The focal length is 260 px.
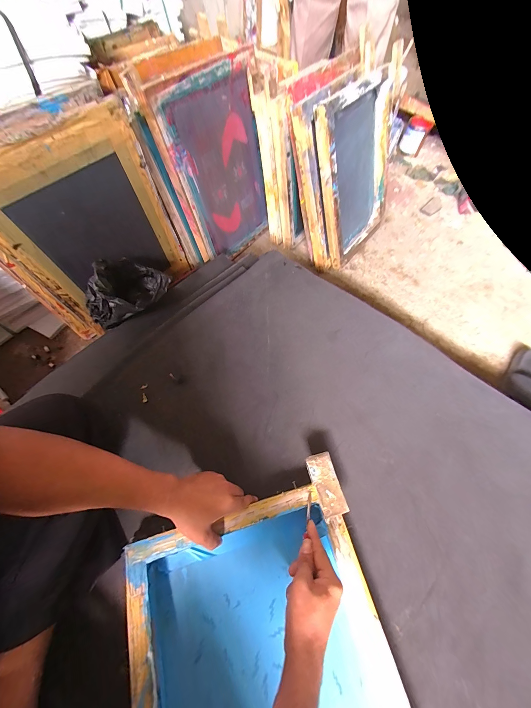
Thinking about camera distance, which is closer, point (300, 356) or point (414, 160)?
point (300, 356)

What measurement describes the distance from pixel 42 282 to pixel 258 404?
0.54 m

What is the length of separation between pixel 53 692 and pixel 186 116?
104.0cm

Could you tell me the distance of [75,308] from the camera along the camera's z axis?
63.4 cm

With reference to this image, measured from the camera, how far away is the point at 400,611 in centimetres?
41.4

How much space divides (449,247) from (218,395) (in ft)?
3.42

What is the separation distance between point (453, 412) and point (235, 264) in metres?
0.67

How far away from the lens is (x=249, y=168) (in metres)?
0.79

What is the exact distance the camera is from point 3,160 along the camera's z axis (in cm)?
42.1

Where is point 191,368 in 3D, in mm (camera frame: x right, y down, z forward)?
(-167, 34, 578)

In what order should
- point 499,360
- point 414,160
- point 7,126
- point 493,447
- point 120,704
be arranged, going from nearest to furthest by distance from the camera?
1. point 120,704
2. point 7,126
3. point 493,447
4. point 499,360
5. point 414,160

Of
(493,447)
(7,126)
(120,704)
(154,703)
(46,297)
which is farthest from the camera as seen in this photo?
(46,297)

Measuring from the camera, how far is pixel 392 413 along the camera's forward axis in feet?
1.87

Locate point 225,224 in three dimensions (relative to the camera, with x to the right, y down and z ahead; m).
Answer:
(-0.127, -0.417, 0.822)

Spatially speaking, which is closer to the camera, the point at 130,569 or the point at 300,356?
the point at 130,569

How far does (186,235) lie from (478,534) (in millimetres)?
992

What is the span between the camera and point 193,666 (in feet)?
1.22

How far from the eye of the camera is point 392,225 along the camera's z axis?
40.27 inches

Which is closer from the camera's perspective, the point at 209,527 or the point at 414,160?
the point at 209,527

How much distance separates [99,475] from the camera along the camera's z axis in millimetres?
343

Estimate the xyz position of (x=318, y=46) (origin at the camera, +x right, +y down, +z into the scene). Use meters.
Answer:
(0.166, -0.960, 0.798)

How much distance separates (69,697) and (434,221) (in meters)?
1.54

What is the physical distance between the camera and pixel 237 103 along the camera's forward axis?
65.9 centimetres
